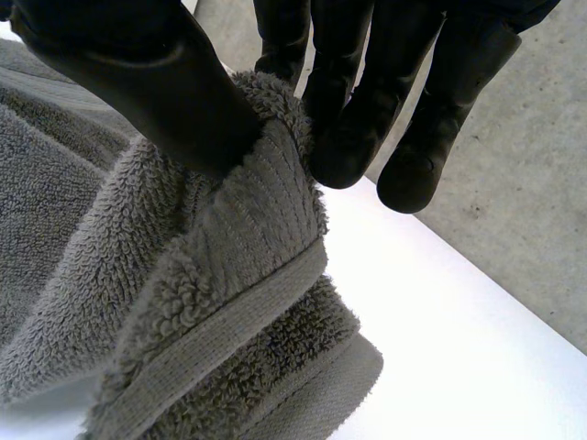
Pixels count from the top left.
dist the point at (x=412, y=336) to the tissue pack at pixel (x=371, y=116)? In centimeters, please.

Not in frame

Locate the white table with one point.

(x=458, y=366)

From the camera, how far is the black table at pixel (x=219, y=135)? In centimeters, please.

Not found

